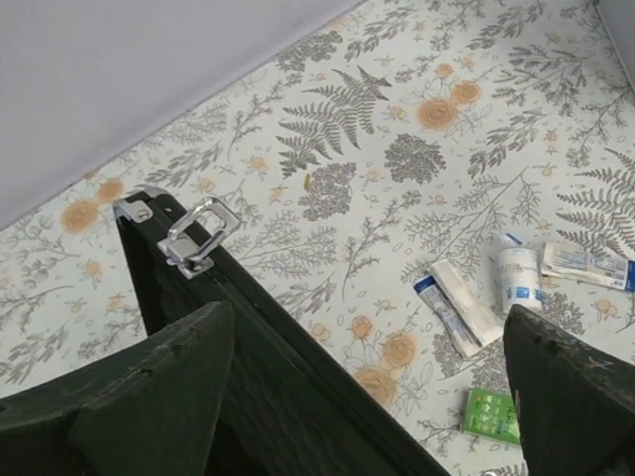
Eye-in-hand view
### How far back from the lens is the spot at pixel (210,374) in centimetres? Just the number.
13.0

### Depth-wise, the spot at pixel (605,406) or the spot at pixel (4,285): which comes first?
spot at pixel (605,406)

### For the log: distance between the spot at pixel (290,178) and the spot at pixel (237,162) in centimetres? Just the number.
6.2

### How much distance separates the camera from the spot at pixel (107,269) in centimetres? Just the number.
55.1

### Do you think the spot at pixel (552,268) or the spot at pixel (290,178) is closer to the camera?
spot at pixel (552,268)

